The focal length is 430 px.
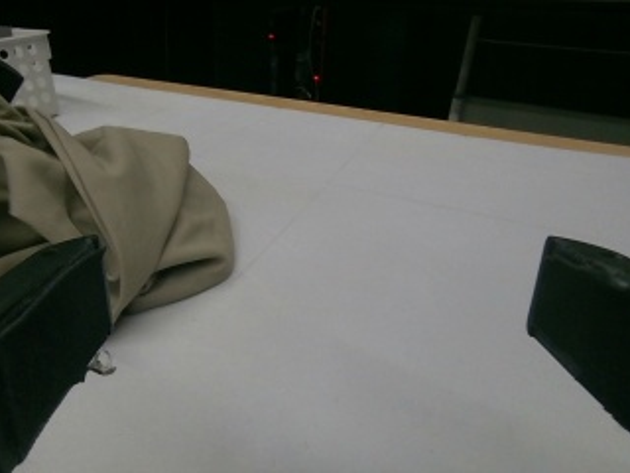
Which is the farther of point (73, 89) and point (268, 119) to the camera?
point (73, 89)

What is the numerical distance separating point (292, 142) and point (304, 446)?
0.956 ft

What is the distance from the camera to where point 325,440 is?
0.157 meters

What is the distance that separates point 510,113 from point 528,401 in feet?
5.045

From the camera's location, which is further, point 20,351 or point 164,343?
point 164,343

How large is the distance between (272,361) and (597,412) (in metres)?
0.129

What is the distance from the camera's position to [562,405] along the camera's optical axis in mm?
176

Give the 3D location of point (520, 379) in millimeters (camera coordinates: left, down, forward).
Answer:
(-85, 60, 185)

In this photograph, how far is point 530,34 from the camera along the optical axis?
139.8 centimetres

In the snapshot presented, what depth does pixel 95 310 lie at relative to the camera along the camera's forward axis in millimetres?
77

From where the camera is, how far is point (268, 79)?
1.643 m

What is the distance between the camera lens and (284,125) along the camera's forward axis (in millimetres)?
433

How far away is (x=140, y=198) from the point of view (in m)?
0.208

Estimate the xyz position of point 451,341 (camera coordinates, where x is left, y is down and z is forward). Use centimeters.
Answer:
(-6.2, 4.8, 20.1)

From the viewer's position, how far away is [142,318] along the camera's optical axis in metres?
0.203

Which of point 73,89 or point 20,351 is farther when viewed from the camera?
point 73,89

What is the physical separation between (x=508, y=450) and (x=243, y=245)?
0.165m
